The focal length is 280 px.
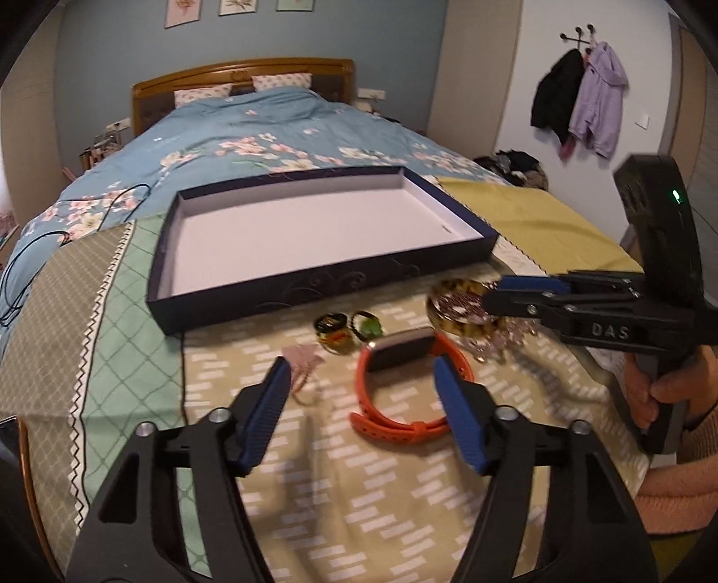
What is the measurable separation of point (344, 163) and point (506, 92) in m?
1.745

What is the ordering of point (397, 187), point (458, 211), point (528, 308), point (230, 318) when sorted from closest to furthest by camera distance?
1. point (528, 308)
2. point (230, 318)
3. point (458, 211)
4. point (397, 187)

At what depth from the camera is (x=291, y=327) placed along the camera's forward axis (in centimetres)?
17.6

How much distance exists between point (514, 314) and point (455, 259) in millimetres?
88

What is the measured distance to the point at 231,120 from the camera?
3.367ft

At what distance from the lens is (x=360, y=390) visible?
132 millimetres

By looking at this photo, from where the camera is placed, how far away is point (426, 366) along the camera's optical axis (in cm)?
16.4

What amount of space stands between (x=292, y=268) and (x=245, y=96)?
1.949 meters

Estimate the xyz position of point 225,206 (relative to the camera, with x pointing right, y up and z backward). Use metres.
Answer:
(-0.159, 0.096, -0.282)

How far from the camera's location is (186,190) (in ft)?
0.836

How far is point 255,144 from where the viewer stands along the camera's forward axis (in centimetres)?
68.7

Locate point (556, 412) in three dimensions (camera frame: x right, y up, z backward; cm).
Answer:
(13.3, -8.4, -14.0)

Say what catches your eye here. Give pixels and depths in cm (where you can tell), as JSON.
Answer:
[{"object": "empty dark-blue box", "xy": [314, 287], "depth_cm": 18.5}, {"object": "orange wristband", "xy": [400, 386], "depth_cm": 15.3}, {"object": "floral blue bedspread", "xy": [251, 135], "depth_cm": 76.5}, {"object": "green ring", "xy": [370, 325]}, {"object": "black cable", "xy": [54, 233]}, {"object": "small amber ring", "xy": [334, 330]}]

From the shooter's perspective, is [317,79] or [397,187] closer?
[397,187]

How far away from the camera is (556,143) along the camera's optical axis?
1.252 meters

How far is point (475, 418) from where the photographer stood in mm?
73

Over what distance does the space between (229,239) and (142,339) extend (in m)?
0.128

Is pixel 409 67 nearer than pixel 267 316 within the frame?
No
